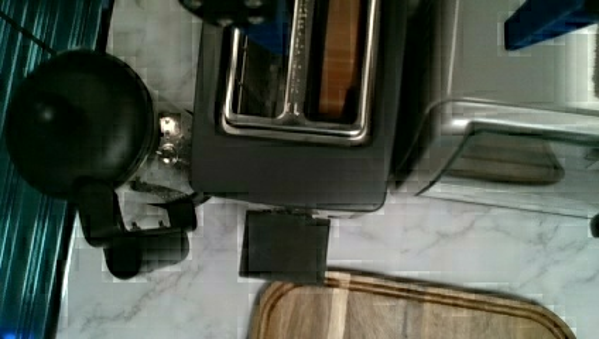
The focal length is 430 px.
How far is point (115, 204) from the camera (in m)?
0.278
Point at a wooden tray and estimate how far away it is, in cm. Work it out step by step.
Position in the image: (365, 307)
Edges: (256, 305), (537, 305)
Size in the image = 537 - 256 = 281 px
True size ≈ 27.1 cm
Depth = focal length × true size / size in the image = 430 × 27.1 / 281 = 41.5 cm
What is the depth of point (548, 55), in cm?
25.0
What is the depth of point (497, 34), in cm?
25.4
